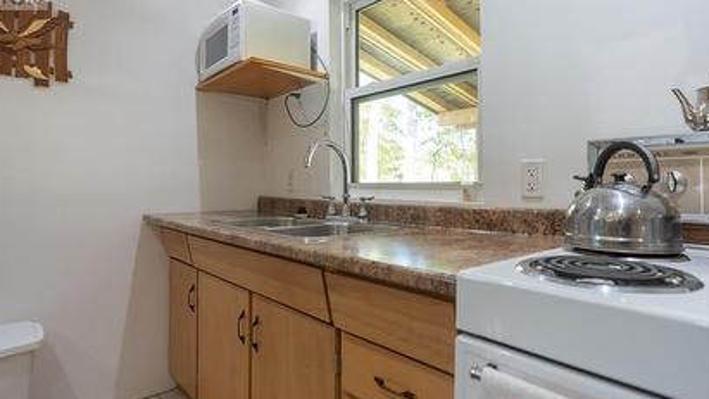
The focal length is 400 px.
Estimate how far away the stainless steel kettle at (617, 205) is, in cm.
85.8
